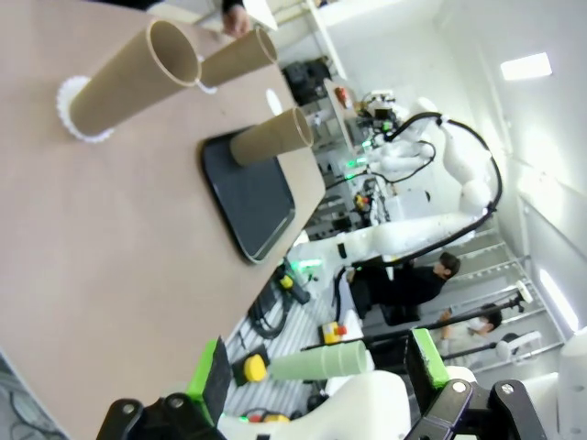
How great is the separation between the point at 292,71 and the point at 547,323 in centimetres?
399.0

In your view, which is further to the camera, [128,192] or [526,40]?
[526,40]

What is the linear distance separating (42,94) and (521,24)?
11.180 feet

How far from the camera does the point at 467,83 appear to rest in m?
4.032

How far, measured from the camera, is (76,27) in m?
0.343

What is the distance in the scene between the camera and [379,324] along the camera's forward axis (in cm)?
357.6

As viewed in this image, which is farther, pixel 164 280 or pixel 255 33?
pixel 255 33

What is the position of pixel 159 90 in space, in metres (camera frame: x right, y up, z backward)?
(-0.138, 0.136, -0.301)

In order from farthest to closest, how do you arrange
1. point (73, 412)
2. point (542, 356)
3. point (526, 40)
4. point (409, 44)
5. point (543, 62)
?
point (409, 44)
point (542, 356)
point (526, 40)
point (543, 62)
point (73, 412)

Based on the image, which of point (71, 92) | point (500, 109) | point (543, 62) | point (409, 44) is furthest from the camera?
point (409, 44)

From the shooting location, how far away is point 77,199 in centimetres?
32.3

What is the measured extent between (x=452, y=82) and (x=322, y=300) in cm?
436.7

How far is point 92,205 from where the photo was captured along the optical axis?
1.120 feet

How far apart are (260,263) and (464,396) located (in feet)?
1.925

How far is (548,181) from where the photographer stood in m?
2.712

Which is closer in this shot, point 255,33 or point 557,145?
point 255,33

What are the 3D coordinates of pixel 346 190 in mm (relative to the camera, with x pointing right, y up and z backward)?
(400, 268, -2603)

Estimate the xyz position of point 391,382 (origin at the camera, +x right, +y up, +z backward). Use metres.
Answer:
(0.141, -0.233, -0.441)

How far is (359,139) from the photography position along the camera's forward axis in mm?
2481

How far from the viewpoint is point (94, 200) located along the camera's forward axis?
346 mm

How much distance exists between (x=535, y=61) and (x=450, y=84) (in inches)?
90.66

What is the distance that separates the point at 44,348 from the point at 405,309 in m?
3.389

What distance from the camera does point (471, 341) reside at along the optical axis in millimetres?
2189
